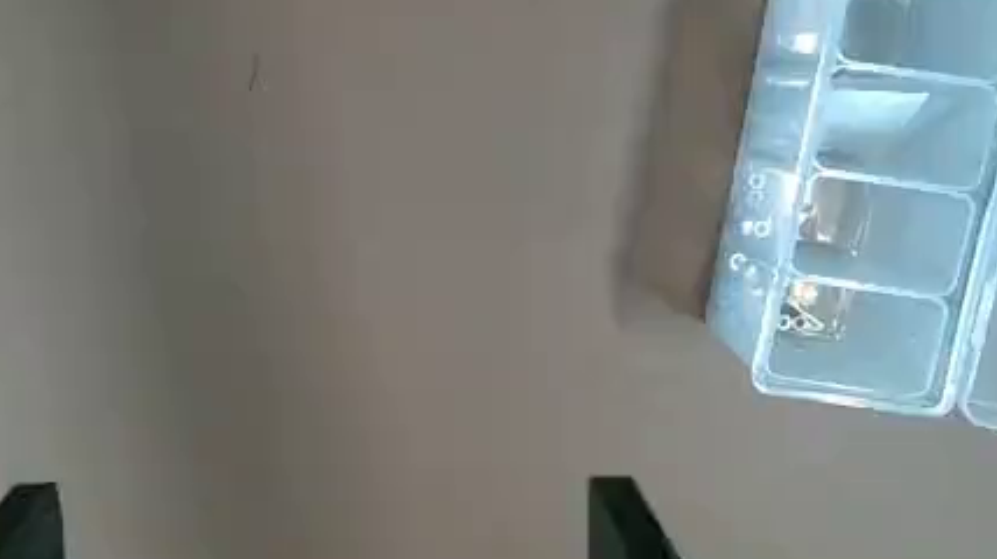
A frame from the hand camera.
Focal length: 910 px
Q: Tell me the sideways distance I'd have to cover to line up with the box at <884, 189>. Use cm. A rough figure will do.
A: 29 cm to the right, approximately.
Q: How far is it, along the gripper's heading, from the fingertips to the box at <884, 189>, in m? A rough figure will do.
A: It's 0.35 m.
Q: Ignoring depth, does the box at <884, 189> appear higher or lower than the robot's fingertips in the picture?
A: In the picture, the box at <884, 189> appears higher than the robot's fingertips.
